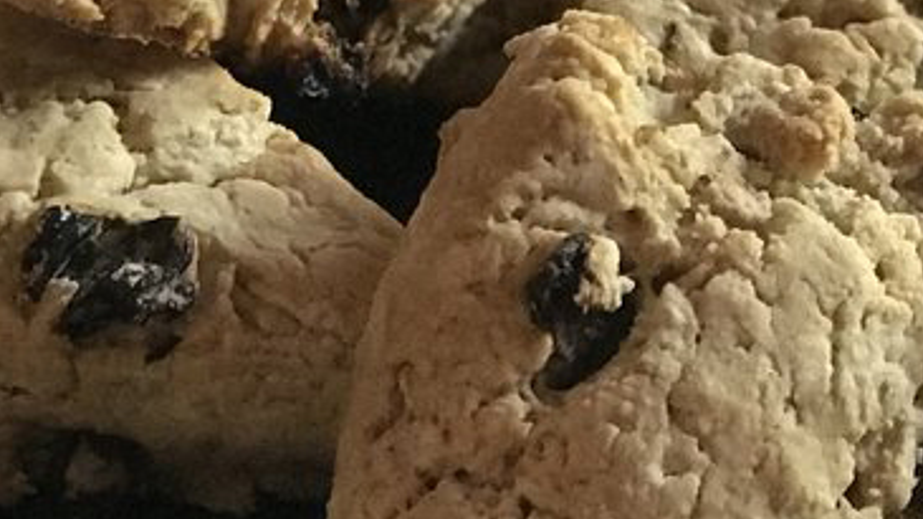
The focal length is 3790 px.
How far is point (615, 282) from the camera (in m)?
0.449
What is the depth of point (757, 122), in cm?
46.7
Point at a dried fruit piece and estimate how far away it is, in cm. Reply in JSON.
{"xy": [112, 272], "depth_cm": 46.5}
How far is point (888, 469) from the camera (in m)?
0.449
